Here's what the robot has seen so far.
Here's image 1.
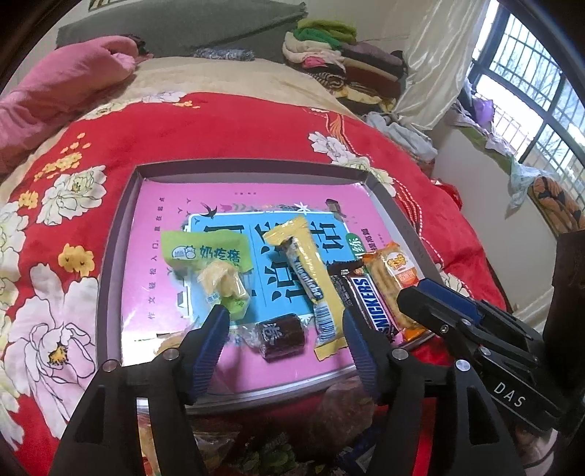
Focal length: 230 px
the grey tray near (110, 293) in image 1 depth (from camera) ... 0.125 meters
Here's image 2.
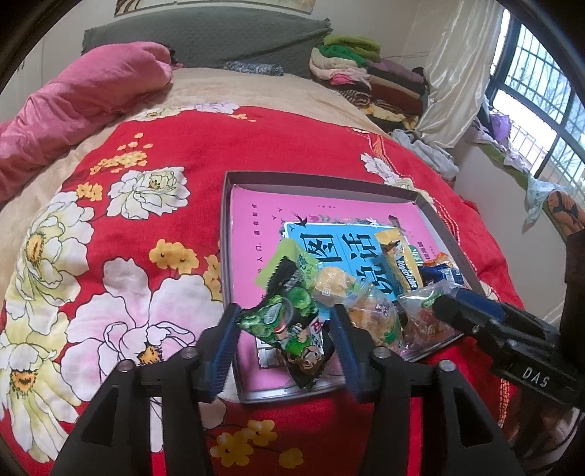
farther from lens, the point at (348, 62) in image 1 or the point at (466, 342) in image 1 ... the point at (348, 62) in image 1
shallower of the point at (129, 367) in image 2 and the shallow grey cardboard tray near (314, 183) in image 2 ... the point at (129, 367) in image 2
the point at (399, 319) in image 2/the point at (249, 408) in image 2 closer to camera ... the point at (249, 408) in image 2
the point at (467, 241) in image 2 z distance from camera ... 0.307 meters
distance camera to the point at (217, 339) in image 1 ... 0.094 meters
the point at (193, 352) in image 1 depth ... 0.076 meters
